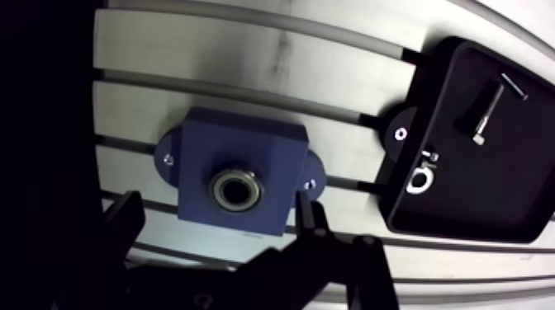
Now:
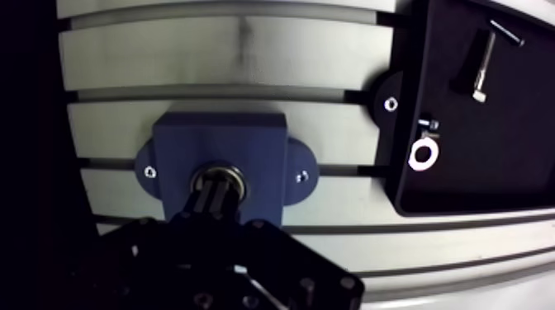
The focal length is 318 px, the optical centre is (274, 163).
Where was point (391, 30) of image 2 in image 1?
[413, 67]
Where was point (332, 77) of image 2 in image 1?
[353, 101]
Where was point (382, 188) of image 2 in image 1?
[377, 204]
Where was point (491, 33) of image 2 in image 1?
[500, 85]
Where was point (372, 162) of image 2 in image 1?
[372, 180]
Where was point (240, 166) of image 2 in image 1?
[260, 169]
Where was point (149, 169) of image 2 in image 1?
[168, 157]
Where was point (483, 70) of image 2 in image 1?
[486, 117]
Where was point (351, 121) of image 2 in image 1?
[362, 142]
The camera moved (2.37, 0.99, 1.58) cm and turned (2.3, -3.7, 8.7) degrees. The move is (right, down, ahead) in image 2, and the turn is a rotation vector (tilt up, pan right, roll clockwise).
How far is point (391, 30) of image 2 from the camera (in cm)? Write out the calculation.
Same point in image 1: (413, 67)
Lens distortion: too large to triangulate
Estimated depth ≈ 16.5 cm
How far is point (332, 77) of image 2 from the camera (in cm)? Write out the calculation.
Same point in image 1: (353, 101)
Lens distortion: small
With the camera's turn undone = (353, 101) rotated by (-2.3, 3.7, -8.7) degrees = (365, 100)
Parallax in x = 365 − 332 = 33 px
Pixels from centre = 365 − 274 = 91 px
Depth = (focal length × move right − pixels from centre × move ahead) ÷ parallax = (318 × 2.37 − 91 × 1.58) ÷ 33 = (753.66 − 143.78) ÷ 33 = 609.88 ÷ 33 = 18.5 cm
